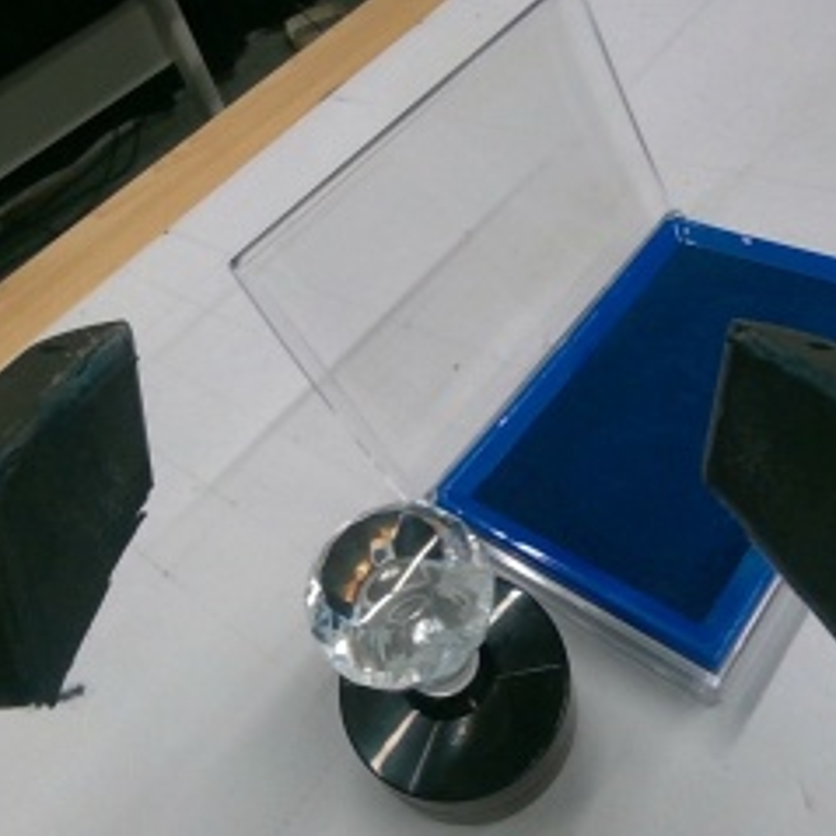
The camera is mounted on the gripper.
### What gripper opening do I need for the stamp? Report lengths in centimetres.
approx. 5.1 cm

